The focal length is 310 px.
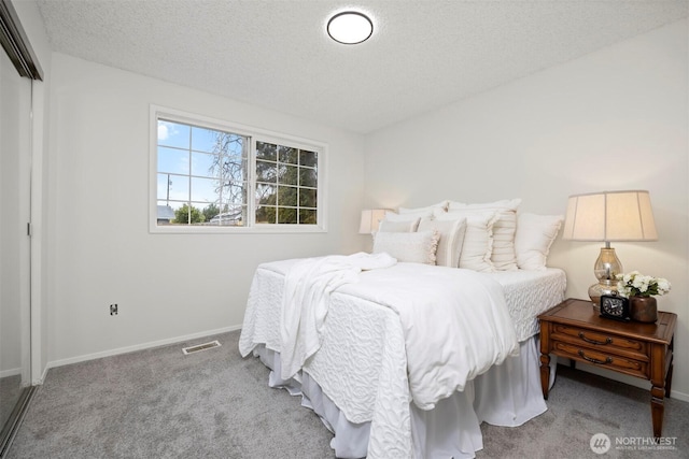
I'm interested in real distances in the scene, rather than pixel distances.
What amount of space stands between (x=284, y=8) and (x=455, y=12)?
3.51 ft

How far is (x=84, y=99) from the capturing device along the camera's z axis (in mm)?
2486

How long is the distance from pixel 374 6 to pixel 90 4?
1.76 metres

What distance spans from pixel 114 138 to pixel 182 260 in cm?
120

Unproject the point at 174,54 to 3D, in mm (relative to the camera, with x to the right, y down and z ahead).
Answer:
(-1334, -1381, 2410)

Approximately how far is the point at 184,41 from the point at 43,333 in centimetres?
236

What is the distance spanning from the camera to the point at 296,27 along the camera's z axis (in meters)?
2.09

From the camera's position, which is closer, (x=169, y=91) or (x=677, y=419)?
(x=677, y=419)

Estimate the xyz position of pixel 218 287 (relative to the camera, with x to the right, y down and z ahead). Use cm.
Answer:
(-130, 60, 315)

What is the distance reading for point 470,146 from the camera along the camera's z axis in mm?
3086

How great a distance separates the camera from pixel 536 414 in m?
1.75

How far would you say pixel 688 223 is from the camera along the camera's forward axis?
75.2 inches

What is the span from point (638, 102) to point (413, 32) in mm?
1619

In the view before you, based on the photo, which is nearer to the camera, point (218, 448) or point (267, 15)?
point (218, 448)

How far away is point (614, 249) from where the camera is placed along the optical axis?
1992 mm

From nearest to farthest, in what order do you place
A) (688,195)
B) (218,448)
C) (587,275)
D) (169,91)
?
(218,448) < (688,195) < (587,275) < (169,91)

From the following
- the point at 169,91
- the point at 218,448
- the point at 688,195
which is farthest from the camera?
the point at 169,91

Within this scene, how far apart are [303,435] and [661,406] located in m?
1.78

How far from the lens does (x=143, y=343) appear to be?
274cm

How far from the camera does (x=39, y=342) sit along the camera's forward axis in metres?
2.09

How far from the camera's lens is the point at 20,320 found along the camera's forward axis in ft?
6.15

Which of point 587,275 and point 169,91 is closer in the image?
point 587,275

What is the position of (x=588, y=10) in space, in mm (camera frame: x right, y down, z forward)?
(1505, -1356, 1891)
